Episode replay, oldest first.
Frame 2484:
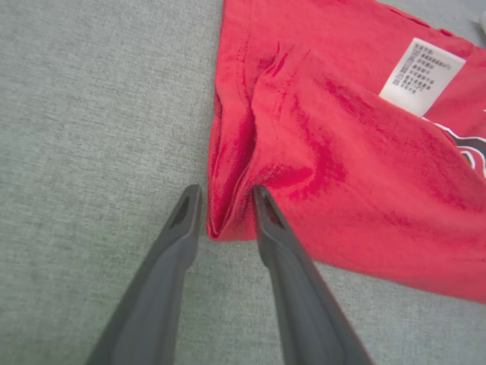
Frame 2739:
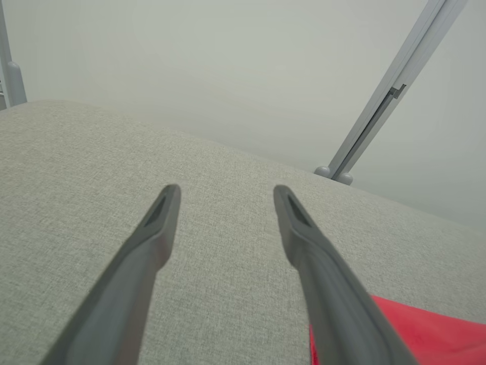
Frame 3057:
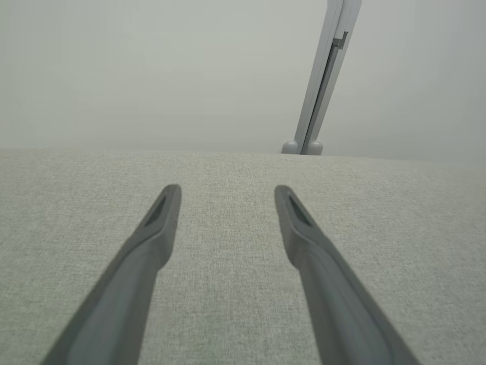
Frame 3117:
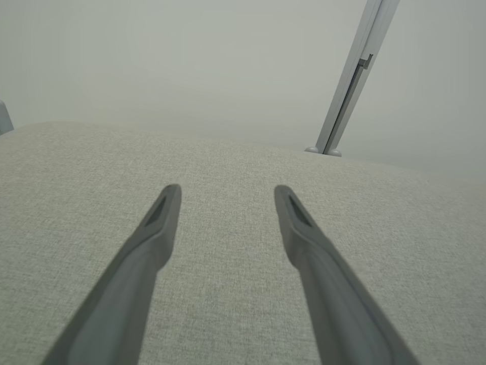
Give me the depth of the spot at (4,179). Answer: 26.6 cm
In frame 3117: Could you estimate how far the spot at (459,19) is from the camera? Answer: 52.8 cm
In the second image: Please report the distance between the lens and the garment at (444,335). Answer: 22.5 cm
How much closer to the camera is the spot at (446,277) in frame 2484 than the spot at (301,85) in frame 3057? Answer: 42.3 cm
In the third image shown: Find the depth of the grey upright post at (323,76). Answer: 57.5 cm
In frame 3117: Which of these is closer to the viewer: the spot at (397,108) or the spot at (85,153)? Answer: The spot at (85,153)
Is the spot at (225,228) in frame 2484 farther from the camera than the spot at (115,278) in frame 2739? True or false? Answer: True
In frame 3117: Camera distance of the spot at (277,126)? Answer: 70.3 cm
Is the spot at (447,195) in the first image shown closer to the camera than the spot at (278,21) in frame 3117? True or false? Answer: True
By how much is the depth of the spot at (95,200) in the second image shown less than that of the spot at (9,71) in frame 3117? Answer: 41.6 cm
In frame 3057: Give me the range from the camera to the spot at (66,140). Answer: 61.6 cm
